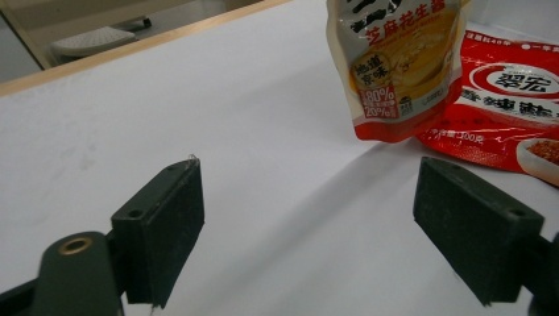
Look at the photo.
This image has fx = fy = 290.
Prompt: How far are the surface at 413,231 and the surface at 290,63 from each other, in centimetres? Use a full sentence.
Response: The real-world distance between the surface at 413,231 and the surface at 290,63 is approximately 23.8 cm.

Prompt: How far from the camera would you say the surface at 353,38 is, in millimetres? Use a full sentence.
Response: From the lens, the surface at 353,38 is about 161 mm away.

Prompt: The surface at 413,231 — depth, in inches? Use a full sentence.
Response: The distance between the lens and the surface at 413,231 is 7.4 in.

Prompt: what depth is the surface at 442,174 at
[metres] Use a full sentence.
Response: In camera coordinates, the surface at 442,174 has a depth of 0.086 m.

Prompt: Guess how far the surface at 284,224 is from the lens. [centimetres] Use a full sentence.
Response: The camera is separated from the surface at 284,224 by 19.8 cm.

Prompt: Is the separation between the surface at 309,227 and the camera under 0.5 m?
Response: Yes.

